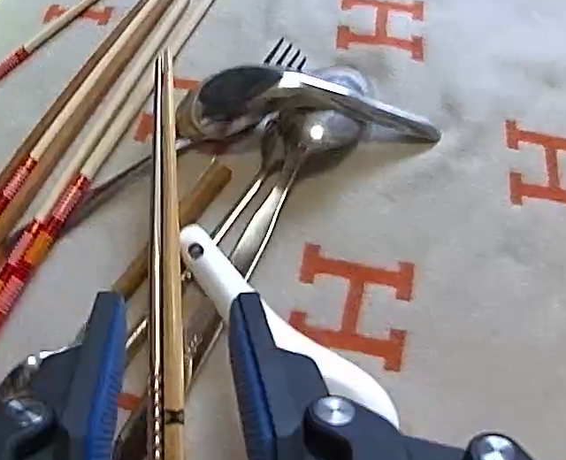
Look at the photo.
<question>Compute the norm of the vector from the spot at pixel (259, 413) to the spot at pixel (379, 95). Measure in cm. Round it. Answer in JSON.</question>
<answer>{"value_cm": 19}</answer>
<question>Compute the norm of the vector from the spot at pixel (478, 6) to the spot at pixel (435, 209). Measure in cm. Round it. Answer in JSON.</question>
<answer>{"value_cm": 13}</answer>
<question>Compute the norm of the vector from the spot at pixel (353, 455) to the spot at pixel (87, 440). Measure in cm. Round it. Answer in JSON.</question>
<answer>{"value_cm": 4}</answer>
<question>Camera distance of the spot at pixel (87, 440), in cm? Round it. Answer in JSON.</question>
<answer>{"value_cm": 8}</answer>
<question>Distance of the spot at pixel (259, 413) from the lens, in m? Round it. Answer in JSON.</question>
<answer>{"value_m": 0.09}</answer>
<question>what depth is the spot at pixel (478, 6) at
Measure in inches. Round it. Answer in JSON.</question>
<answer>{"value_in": 11}</answer>
